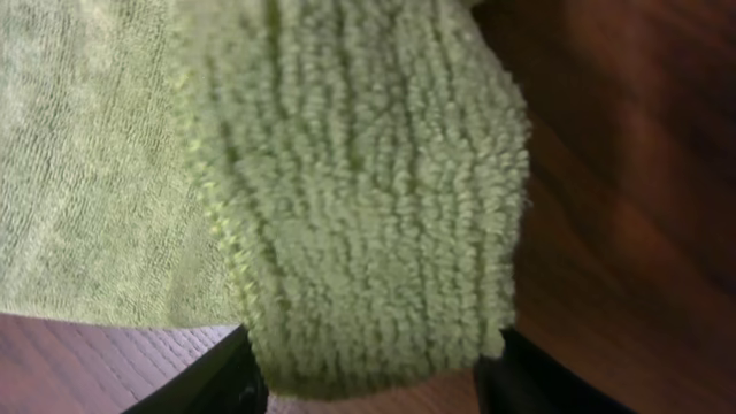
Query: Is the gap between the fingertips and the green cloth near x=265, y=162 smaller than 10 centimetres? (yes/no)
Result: Yes.
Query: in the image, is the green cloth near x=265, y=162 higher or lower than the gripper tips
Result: Higher.
